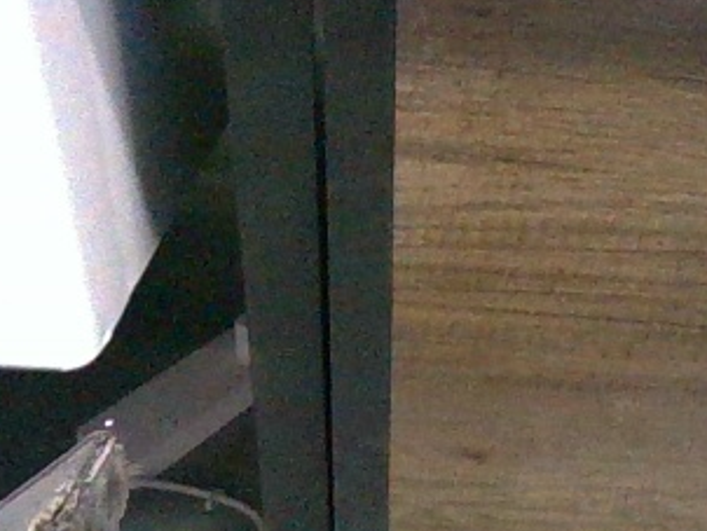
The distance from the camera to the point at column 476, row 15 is 0.34m.
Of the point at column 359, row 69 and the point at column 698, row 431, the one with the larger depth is the point at column 698, row 431.
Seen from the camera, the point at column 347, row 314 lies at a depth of 0.42m.
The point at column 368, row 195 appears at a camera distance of 0.38m.
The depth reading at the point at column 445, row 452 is 0.46m.
